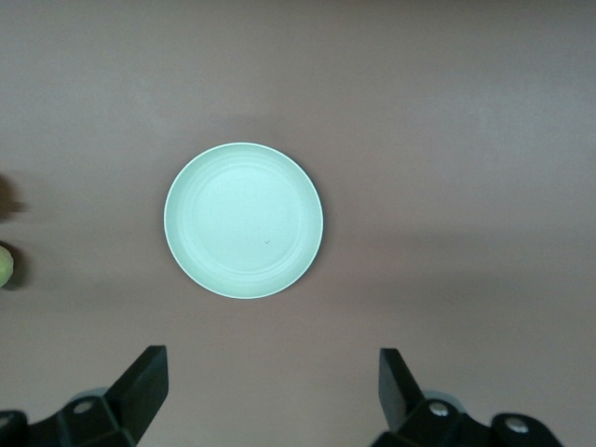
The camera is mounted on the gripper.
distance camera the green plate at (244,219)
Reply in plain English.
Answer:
It's 0.534 metres away.
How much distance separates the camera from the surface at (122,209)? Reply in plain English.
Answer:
Maybe 0.535 metres.
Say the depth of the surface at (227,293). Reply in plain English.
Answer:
Approximately 0.537 metres.
